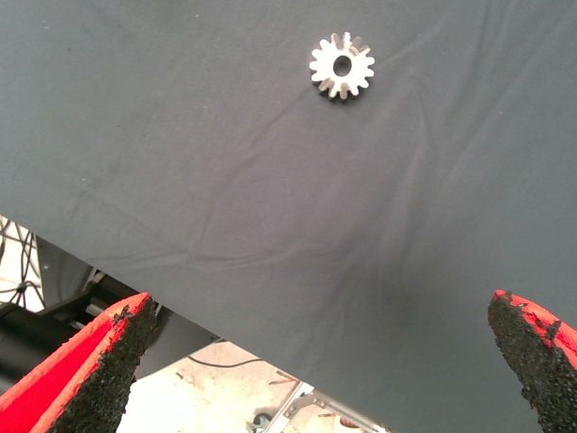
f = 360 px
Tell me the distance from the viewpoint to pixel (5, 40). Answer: 319 millimeters.
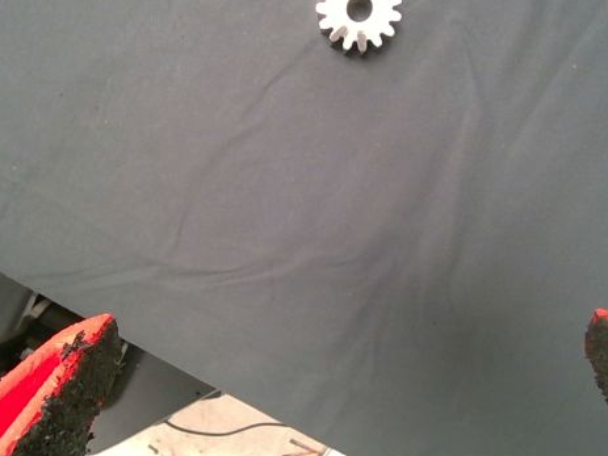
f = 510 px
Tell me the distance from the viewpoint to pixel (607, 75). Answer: 327 millimeters.
